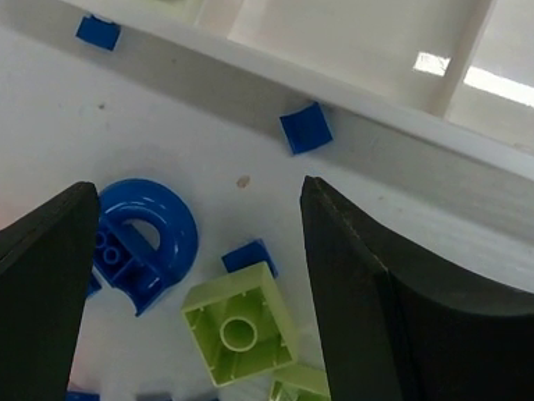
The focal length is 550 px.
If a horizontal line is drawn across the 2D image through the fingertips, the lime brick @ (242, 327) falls below it.
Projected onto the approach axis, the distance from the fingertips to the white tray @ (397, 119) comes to 1.4 cm.
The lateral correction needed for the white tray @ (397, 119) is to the right.
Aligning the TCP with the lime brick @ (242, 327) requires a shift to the right.
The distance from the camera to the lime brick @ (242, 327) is 19.2 cm.
